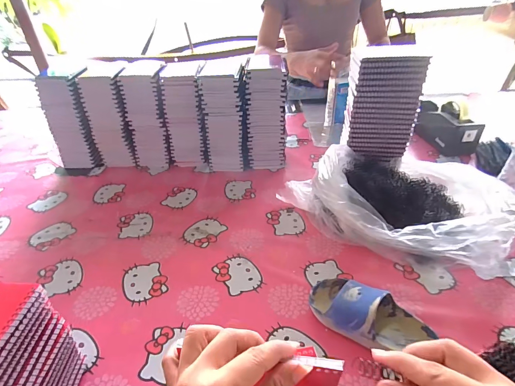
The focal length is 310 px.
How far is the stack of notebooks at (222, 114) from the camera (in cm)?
79.1
